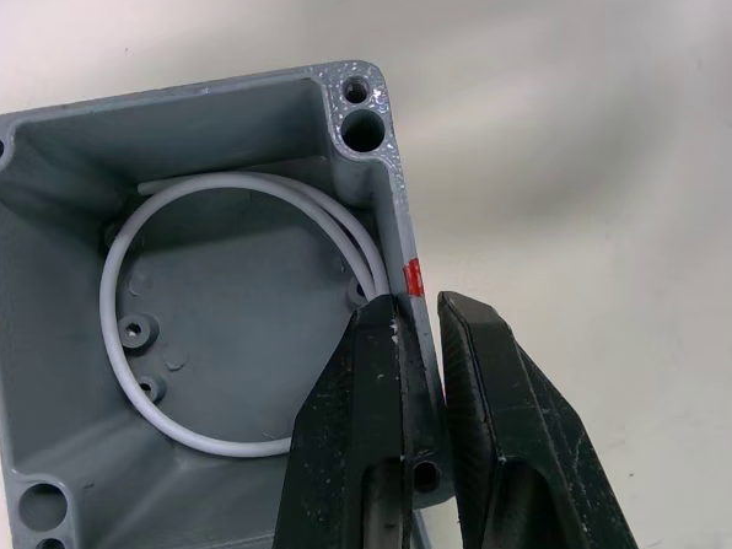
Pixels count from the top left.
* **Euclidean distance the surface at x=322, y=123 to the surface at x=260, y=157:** 2.5 cm
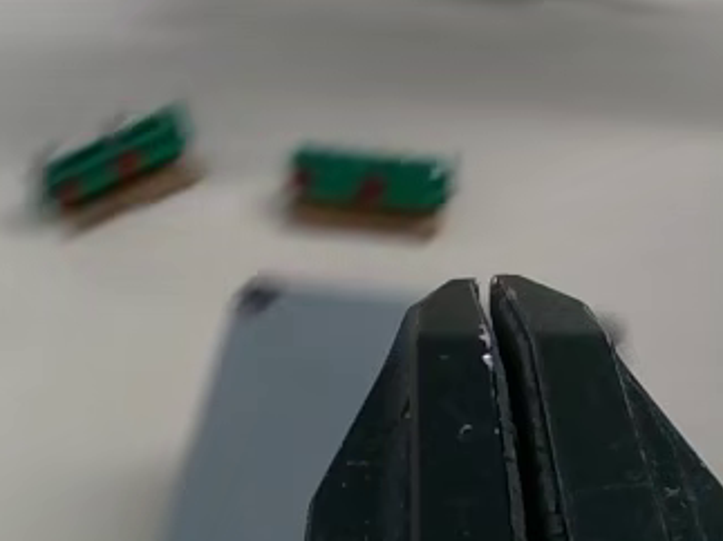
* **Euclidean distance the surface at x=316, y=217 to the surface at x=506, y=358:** 19.3 cm
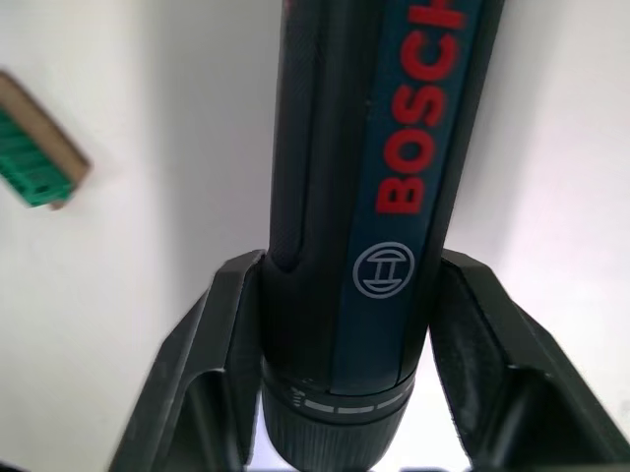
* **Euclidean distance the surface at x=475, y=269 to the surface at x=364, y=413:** 3.8 cm
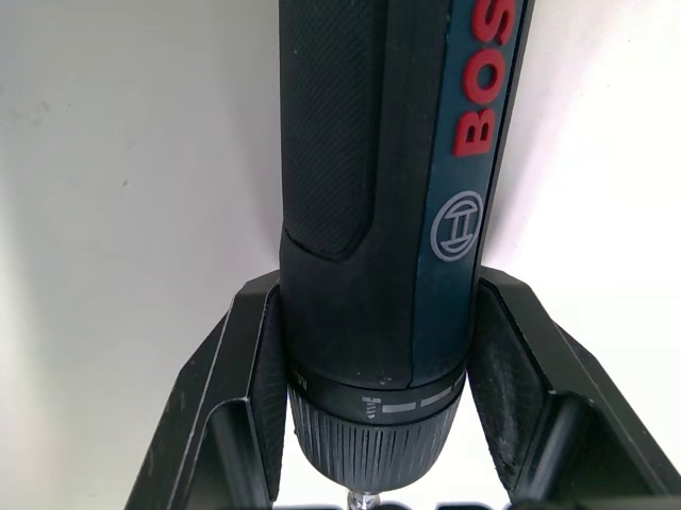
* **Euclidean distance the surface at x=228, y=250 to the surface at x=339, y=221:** 4.9 cm
